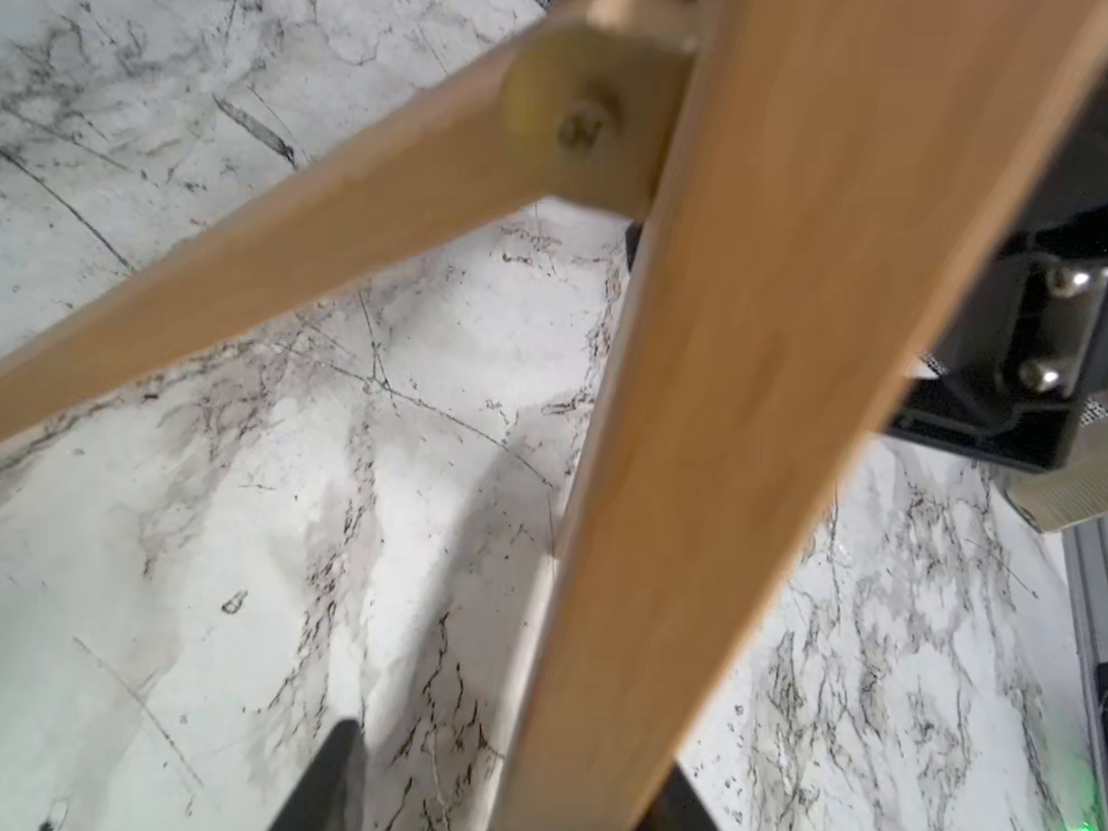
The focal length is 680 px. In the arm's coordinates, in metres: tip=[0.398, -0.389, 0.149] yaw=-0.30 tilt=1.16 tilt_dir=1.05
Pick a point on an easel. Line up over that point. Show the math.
Easel: pixel (818, 108)
Spot straight below the gripper: (479, 747)
Gap right in the image ≈ -0.022 m (measured in the arm's xy plane; from this camera angle, the point appears right of the landing spot)
Gap up in the image ≈ 0.015 m
Image right, in the arm's axes = (cos(yaw), sin(yaw)) = (cos(-0.30), sin(-0.30)) = (0.955, -0.296)
Image up, in the arm's axes = (-sin(yaw), cos(yaw)) = (0.296, 0.955)
Move = gap right × image right + gap up × image up = -0.022 × (0.955, -0.296) + 0.015 × (0.296, 0.955) = (-0.017, 0.021) m
Target = tip + move = (0.398, -0.389) + (-0.017, 0.021) = (0.381, -0.368) m
Length of the move = √((-0.017)² + 0.021²) = 0.027 m
Lined up to begin with (within 0.02 m)? 0.027 ≥ 0.02, so no
